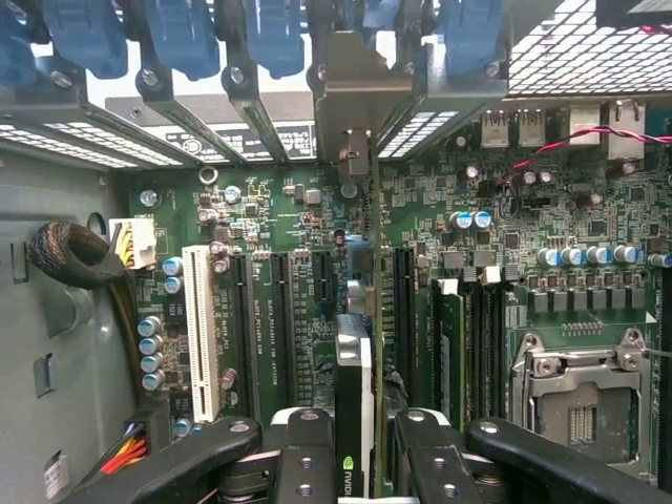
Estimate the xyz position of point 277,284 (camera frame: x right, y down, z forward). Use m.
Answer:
(-0.029, 0.014, 0.209)

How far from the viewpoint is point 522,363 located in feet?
0.707

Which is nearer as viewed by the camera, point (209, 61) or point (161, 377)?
point (209, 61)

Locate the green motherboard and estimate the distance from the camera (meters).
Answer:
(293, 222), 0.209 meters

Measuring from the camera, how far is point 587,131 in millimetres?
173

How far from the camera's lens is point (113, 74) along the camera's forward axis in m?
0.092

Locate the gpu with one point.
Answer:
[356,347]

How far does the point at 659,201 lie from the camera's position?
214 millimetres

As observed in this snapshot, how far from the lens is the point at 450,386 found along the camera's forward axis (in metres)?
0.203

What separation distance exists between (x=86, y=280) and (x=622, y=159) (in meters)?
0.229

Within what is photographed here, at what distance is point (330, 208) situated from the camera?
0.209 metres

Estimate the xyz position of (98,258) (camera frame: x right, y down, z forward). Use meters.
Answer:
(-0.094, 0.001, 0.163)

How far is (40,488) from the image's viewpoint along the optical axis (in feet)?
0.482

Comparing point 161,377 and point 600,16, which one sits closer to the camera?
point 600,16

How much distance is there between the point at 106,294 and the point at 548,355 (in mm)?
224

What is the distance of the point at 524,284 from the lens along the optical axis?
0.214 metres

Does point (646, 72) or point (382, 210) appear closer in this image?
point (646, 72)

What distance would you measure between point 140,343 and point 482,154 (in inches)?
7.60

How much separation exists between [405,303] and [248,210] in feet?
0.302
